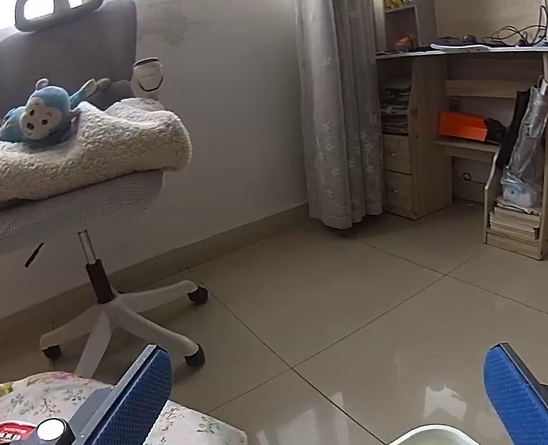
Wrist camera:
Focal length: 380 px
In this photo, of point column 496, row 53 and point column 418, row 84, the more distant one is point column 418, row 84.
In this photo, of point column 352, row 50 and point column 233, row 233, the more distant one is point column 233, row 233.
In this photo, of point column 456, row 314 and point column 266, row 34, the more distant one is point column 266, row 34.
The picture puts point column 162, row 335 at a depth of 91 cm.
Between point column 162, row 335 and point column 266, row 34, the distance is 122 cm.
